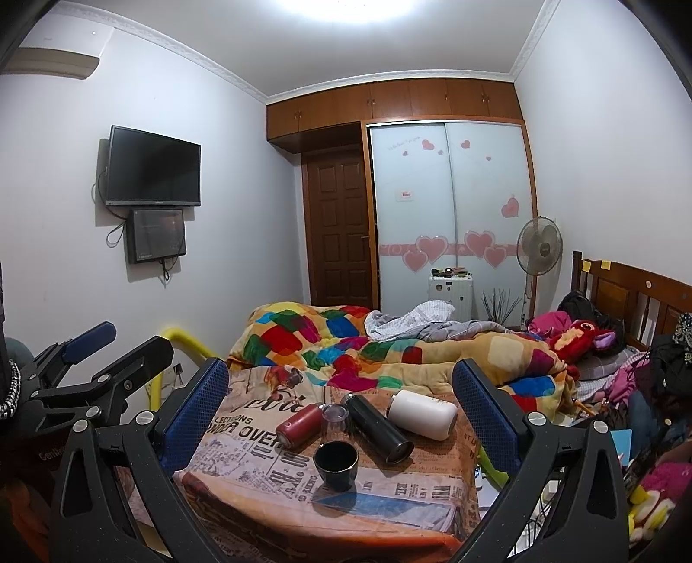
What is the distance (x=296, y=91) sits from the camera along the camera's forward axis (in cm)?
222.1

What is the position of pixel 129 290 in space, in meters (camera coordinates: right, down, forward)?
(-1.141, 0.023, 1.138)

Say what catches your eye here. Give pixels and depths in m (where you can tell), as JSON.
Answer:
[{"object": "clear glass", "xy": [333, 422]}, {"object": "red flask", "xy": [299, 425], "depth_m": 0.503}, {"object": "black cup", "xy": [335, 466], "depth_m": 0.400}, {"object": "white flask", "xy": [423, 414], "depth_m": 0.471}, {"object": "black flask", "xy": [381, 429], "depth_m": 0.460}]

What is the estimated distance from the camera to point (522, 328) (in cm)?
189.7

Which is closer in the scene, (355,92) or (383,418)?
(383,418)

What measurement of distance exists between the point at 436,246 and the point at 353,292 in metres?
1.25

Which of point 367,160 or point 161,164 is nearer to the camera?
point 161,164

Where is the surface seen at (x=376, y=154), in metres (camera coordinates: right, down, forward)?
(0.362, -1.215, 2.236)

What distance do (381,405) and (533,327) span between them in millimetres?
1117

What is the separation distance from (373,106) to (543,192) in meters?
1.72

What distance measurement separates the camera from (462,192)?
206.5 centimetres

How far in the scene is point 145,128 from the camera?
1093 mm

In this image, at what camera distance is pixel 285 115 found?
234.8 centimetres

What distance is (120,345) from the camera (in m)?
1.05

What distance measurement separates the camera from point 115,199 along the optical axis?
0.95 m

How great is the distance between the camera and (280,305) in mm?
1380

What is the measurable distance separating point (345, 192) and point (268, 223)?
3.243 feet

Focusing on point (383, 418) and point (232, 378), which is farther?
point (232, 378)
